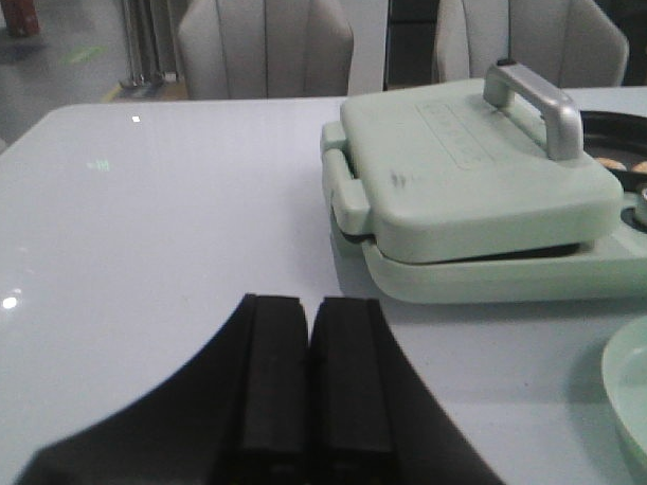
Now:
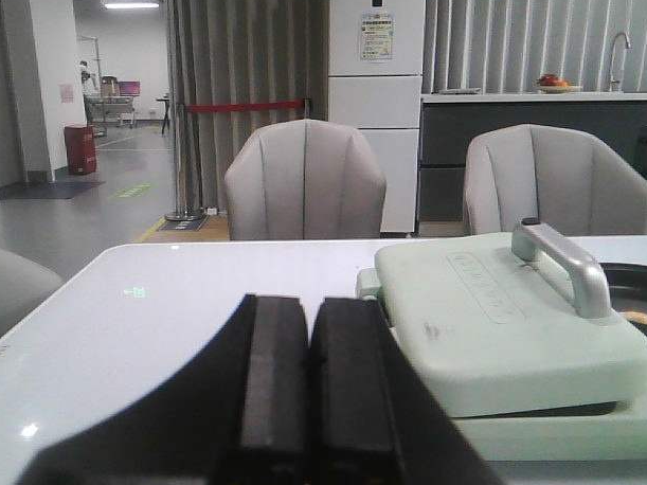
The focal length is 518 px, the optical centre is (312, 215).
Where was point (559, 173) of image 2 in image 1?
[534, 22]
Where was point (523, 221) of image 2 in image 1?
[498, 62]
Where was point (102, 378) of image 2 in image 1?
[56, 241]
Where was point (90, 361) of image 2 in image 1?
[42, 225]
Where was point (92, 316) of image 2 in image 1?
[40, 180]
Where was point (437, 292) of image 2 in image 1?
[405, 142]
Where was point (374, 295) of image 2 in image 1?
[338, 149]
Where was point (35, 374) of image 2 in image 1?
out of view
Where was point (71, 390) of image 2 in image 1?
[23, 254]
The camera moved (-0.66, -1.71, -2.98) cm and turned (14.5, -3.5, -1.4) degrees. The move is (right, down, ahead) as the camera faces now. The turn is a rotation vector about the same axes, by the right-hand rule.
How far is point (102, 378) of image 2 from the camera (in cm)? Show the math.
In image 1: (56, 241)
Lens distortion: small
Corrected for the turn = (56, 241) rotated by (-14.5, 3.5, 1.4) degrees = (82, 368)
Parallax in x = 82 − 102 = -20 px
Pixels from centre = 82 − 312 = -230 px
Depth = (focal length × move right − pixels from centre × move ahead) / parallax = (518 × (-0.66) − (-230) × (-2.98)) / (-20) = (-341.88 − 685.4) / (-20) = -1027.28 / (-20) = 51.4 cm
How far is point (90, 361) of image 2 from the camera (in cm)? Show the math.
In image 1: (42, 225)
Lens distortion: small
Corrected for the turn = (42, 225) rotated by (-14.5, 3.5, 1.4) degrees = (71, 351)
Parallax in x = 71 − 90 = -19 px
Pixels from centre = 71 − 312 = -241 px
Depth = (focal length × move right − pixels from centre × move ahead) / parallax = (518 × (-0.66) − (-241) × (-2.98)) / (-19) = (-341.88 − 718.18) / (-19) = -1060.06 / (-19) = 55.8 cm
